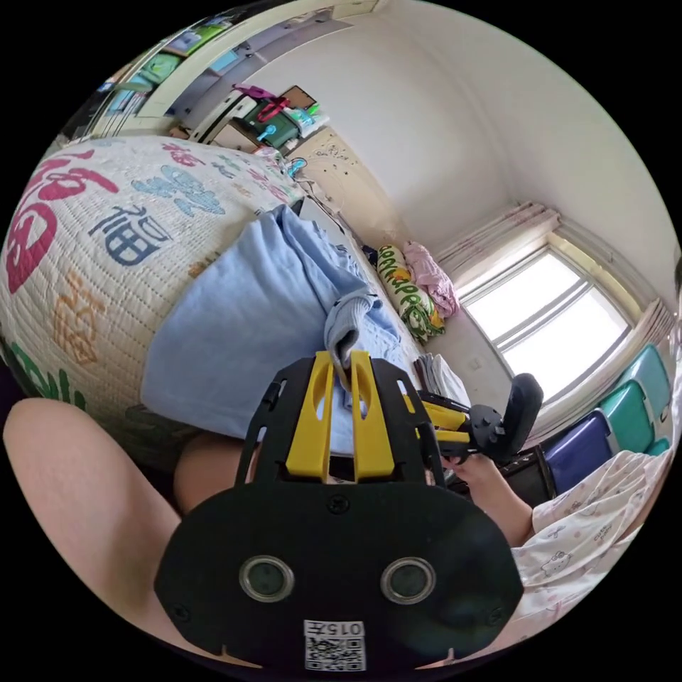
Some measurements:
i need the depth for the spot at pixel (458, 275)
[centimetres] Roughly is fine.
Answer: 233 centimetres.
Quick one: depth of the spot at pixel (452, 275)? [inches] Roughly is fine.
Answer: 94 inches.
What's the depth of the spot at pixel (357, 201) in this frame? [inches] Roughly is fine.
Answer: 91 inches.
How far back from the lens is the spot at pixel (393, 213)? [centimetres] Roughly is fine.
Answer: 248 centimetres.
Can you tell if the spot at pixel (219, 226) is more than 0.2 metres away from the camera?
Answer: Yes.
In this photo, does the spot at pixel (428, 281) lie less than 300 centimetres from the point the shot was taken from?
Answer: Yes.
